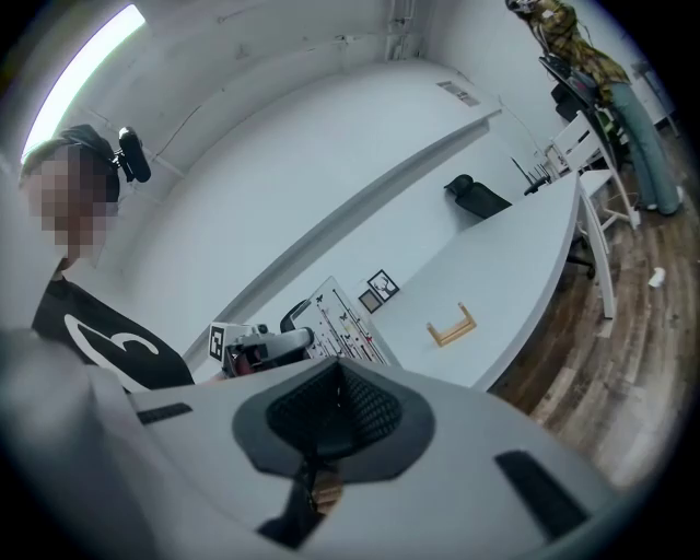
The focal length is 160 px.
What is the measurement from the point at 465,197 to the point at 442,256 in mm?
553

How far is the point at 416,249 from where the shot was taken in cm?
116.1

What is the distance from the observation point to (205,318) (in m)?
1.066

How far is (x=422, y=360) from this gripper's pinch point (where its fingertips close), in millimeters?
323

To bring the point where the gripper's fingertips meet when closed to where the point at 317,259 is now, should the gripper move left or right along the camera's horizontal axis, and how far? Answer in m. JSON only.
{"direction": "left", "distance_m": 0.207}

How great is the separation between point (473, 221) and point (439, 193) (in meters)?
0.370

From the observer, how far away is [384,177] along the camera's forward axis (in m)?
1.108

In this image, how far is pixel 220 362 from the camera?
0.198 metres

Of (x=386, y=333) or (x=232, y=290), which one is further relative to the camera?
(x=232, y=290)

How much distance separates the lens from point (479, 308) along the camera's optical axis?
0.334 meters

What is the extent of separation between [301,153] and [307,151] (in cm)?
5.4

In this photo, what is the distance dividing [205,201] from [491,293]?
6.264 feet

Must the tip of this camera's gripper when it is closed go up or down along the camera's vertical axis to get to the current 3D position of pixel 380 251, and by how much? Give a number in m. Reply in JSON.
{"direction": "up", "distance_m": 0.266}

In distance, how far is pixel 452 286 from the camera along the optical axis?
0.553 meters

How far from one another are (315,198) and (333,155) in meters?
0.387

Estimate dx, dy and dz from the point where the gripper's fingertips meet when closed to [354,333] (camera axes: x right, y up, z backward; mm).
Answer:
(16, -6, -74)

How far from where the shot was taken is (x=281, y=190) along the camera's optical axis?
1.075m

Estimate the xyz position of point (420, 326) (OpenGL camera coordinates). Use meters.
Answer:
(0.229, -0.144, -0.483)

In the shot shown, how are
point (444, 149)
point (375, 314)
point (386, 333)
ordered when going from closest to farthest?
point (386, 333) → point (375, 314) → point (444, 149)

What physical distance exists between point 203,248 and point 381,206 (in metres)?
1.451

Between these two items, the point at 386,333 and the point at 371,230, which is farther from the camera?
the point at 371,230

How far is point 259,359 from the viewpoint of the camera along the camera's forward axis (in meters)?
0.203

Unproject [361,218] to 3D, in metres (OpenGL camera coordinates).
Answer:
(0.107, 0.464, -1.189)

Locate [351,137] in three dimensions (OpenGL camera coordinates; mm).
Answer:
(36, 1133, -1071)

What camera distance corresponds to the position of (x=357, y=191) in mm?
1054

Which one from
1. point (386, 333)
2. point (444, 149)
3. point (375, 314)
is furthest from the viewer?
point (444, 149)
